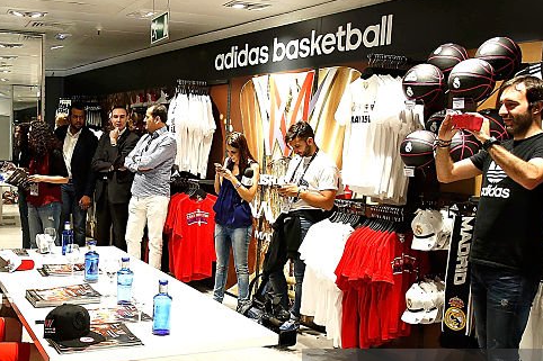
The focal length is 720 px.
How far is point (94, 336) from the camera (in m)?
2.76
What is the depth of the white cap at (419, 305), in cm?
443.0
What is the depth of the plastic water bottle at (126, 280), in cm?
340.2
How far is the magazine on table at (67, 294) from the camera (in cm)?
338.3
